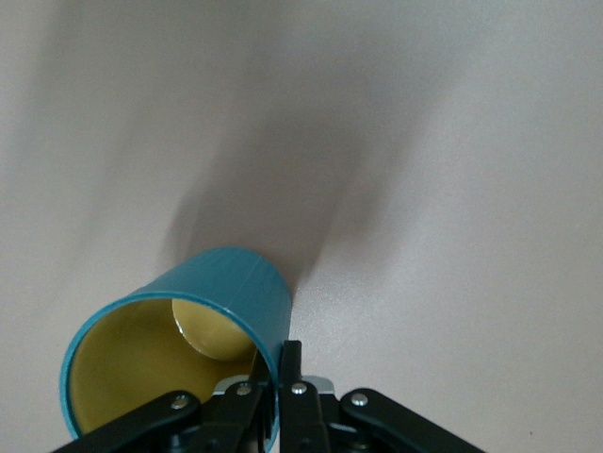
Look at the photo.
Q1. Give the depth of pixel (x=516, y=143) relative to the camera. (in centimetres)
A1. 20.7 cm.

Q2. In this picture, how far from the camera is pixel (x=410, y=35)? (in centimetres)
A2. 20.2 cm.

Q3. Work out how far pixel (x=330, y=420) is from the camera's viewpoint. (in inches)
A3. 4.3 in.

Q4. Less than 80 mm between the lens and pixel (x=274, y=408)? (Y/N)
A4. N.

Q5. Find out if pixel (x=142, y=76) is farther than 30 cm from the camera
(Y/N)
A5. N.

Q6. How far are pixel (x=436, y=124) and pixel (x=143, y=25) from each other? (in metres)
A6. 0.178 m.

